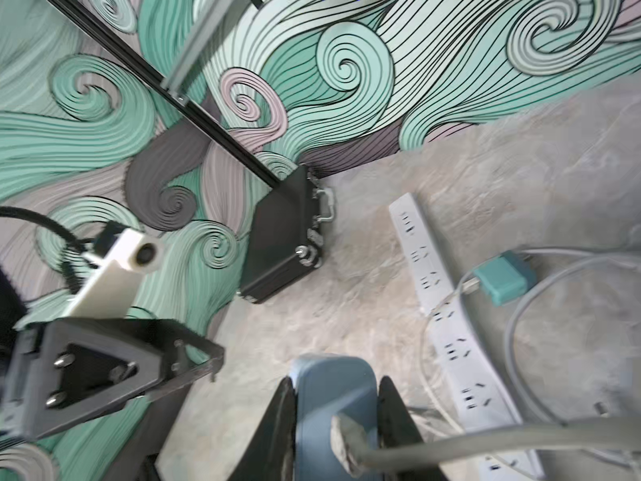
What distance is pixel 460,187 from the camera at, in centimeters? Digits only. 41.2
Can you see whether pixel 238,136 or pixel 339,107 is farther from the camera? pixel 238,136
Give the depth of pixel 291,208 relative to the camera. Answer in centimeters. Digits only. 64.1
